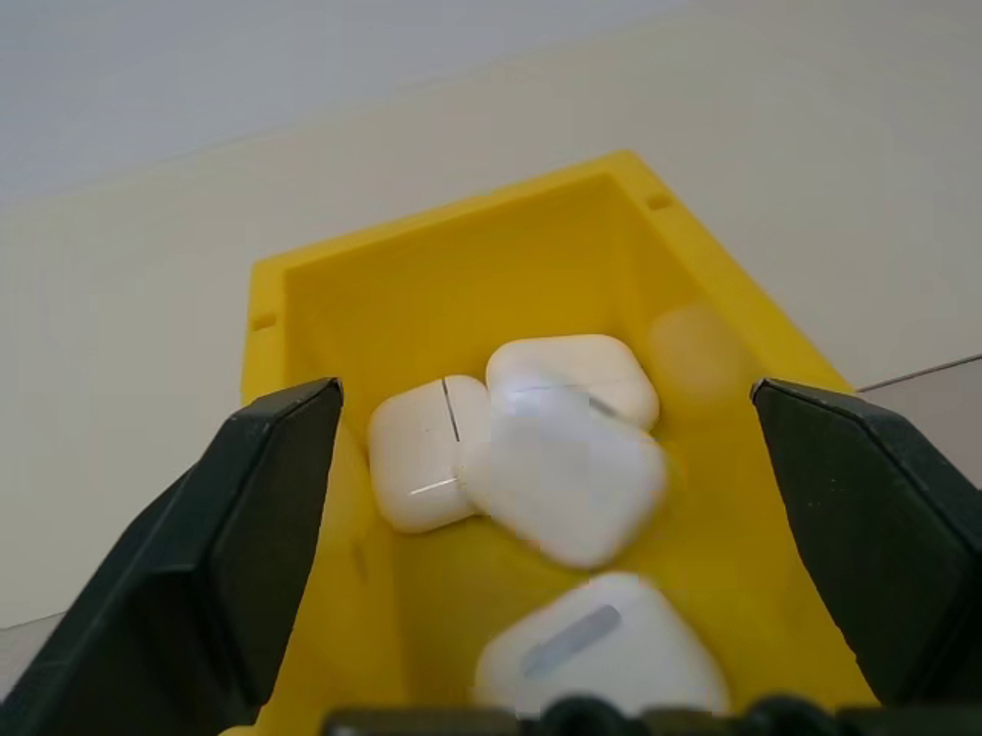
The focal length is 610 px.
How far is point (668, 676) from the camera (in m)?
0.130
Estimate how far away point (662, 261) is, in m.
0.154
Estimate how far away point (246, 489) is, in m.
0.065
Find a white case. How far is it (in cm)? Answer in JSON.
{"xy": [611, 643], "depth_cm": 13.5}
